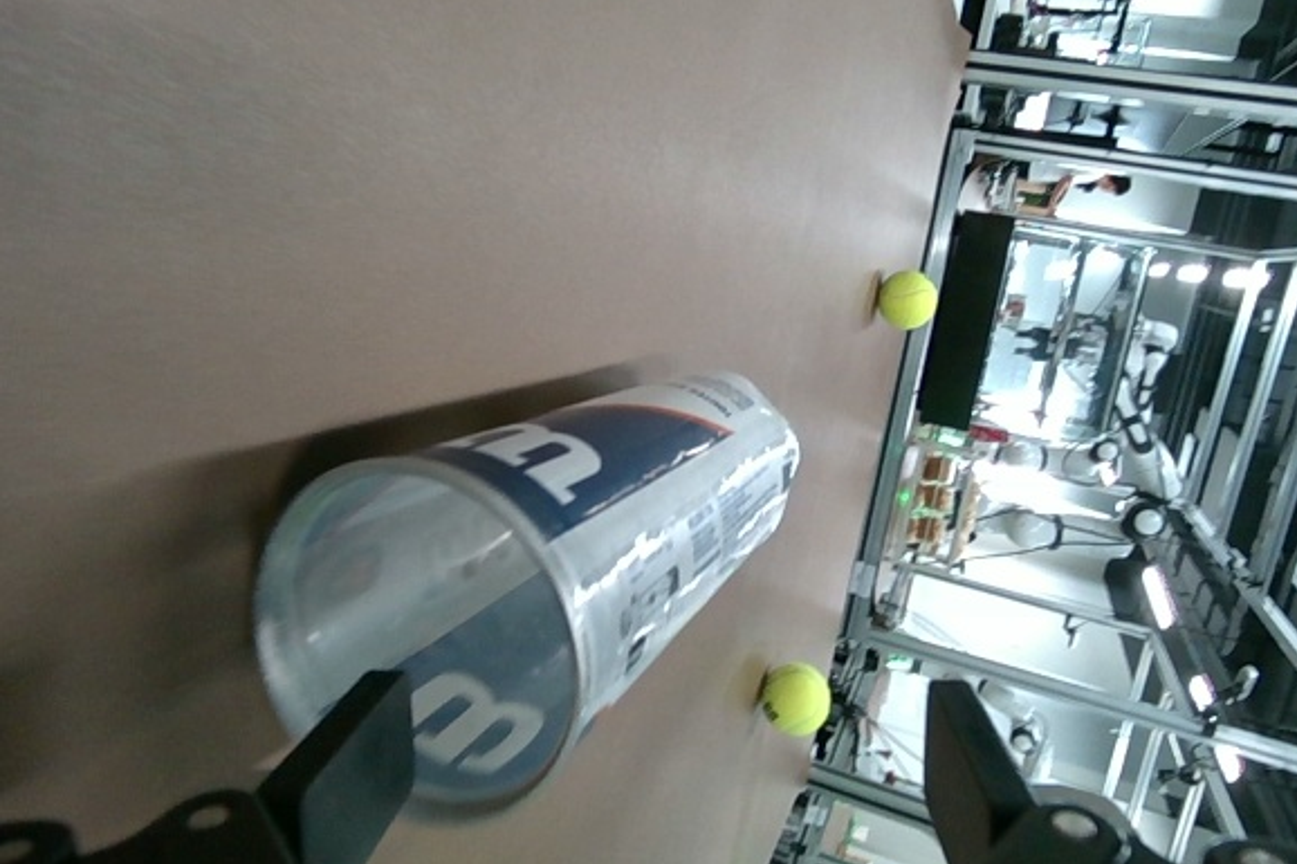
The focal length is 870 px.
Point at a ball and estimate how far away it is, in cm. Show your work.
Location: (795, 690)
Edge pixels: (795, 663), (795, 734)
Size in the image = 734 - 663 = 71 px
Real size ≈ 6.8 cm
Depth = focal length * real size / size in the image = 870 * 6.8 / 71 = 83.3 cm
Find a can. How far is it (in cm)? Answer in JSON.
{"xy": [506, 584], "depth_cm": 22.2}
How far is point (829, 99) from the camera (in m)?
0.568
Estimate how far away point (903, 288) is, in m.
1.004
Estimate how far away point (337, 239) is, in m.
0.180
